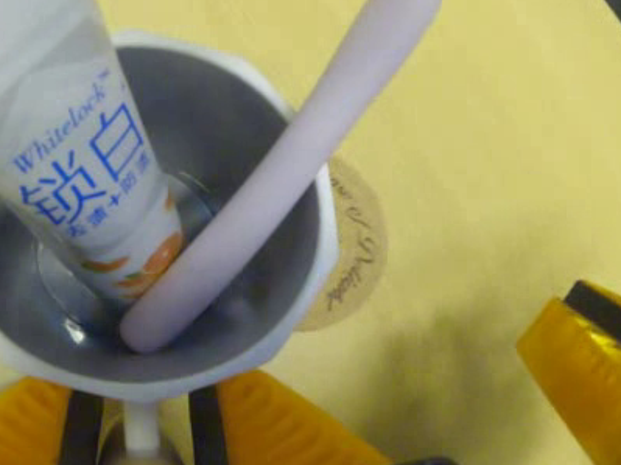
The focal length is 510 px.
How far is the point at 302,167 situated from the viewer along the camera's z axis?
3.79 inches

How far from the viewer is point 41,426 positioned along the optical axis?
90 millimetres

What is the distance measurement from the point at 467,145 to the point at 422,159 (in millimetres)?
43

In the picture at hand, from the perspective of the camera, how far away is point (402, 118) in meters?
0.31

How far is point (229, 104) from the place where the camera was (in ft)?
0.37

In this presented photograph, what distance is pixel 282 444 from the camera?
0.10 meters

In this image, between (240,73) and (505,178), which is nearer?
(240,73)

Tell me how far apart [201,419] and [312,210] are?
2.25 inches

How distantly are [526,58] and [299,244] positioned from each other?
368mm

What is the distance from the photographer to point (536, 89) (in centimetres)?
36.8

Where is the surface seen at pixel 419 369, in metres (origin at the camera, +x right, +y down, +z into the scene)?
(0.065, 0.087, 0.269)

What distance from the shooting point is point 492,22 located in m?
0.38

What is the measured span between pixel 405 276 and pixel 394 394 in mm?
74

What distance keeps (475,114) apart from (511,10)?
0.16m

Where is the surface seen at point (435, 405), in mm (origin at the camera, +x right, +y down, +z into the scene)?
(78, 112, 268)

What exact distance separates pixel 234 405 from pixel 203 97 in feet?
0.28

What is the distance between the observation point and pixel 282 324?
95 millimetres

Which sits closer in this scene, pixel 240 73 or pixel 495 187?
pixel 240 73

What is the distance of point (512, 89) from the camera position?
0.36 m

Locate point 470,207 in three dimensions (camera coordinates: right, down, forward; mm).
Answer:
(104, -14, 309)
